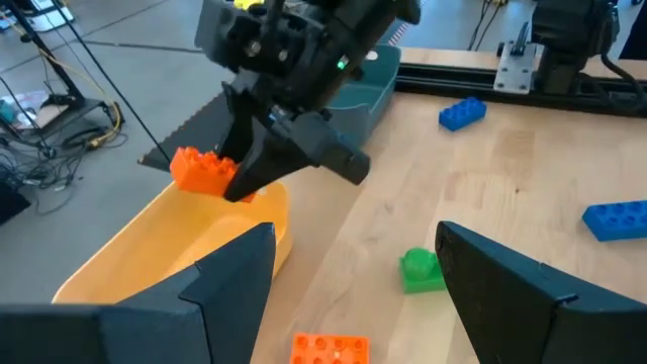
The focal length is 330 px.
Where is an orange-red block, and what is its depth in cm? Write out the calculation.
Position in the image: (203, 172)
Opposite edges: (171, 164), (230, 178)
Size in pixels = sqrt((230 - 171)**2 + (178 - 164)**2) = 61 px
True size ~ 4.7 cm
Distance from the camera = focal length * true size / size in pixels = 330 * 4.7 / 61 = 25.4 cm
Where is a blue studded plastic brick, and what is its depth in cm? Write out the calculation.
Position in the image: (617, 220)
Opposite edges: (614, 204), (617, 239)
Size in pixels = sqrt((617 - 614)**2 + (239 - 204)**2) = 35 px
True size ~ 3.5 cm
Distance from the camera = focal length * true size / size in pixels = 330 * 3.5 / 35 = 33.0 cm
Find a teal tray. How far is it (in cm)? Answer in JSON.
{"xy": [354, 109], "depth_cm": 42.2}
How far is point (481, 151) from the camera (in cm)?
43.9
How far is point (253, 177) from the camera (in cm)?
25.1
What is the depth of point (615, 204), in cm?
32.5
